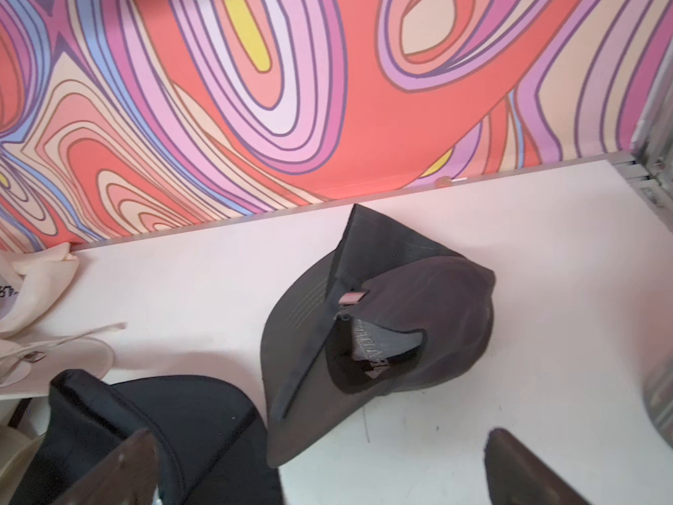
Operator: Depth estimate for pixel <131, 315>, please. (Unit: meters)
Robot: 0.452 m
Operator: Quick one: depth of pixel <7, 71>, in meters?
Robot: 0.434 m
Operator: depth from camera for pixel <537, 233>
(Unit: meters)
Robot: 0.391 m
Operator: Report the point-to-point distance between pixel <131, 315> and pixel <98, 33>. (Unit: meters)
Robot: 0.331 m
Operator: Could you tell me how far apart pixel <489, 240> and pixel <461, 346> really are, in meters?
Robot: 0.212 m
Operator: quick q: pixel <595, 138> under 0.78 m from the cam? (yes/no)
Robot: Yes
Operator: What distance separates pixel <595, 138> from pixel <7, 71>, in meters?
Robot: 0.776 m
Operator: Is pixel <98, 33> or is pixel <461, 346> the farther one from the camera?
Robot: Pixel <98, 33>
